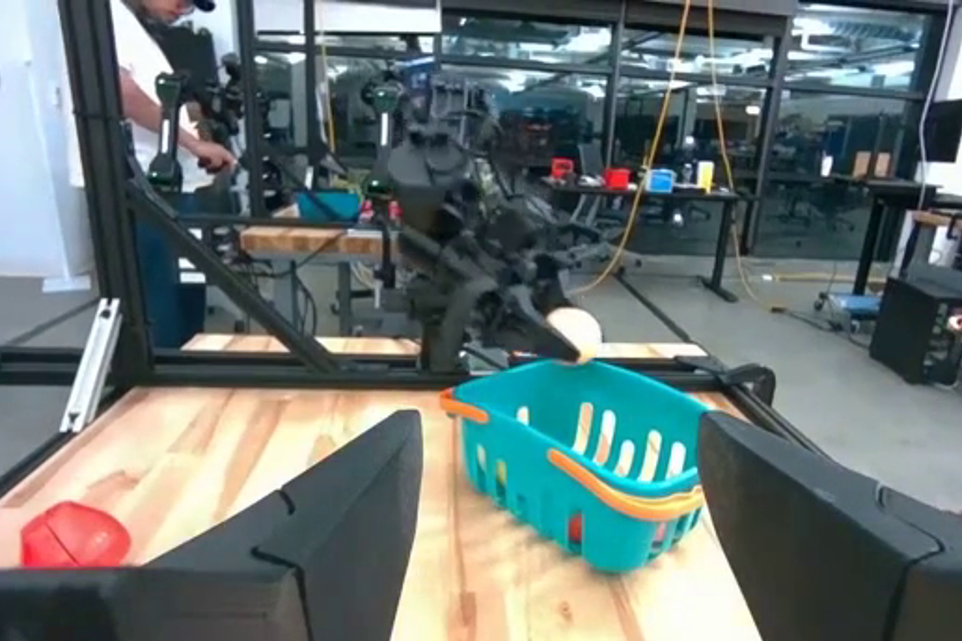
> Tell me the end-effector-frame translation to the red ball @ (71, 539).
Options: left: 30cm / up: 20cm / forward: 22cm | right: 30cm / down: 20cm / forward: 22cm | right: 30cm / up: 20cm / forward: 22cm | left: 30cm / down: 20cm / forward: 22cm
left: 30cm / down: 20cm / forward: 22cm
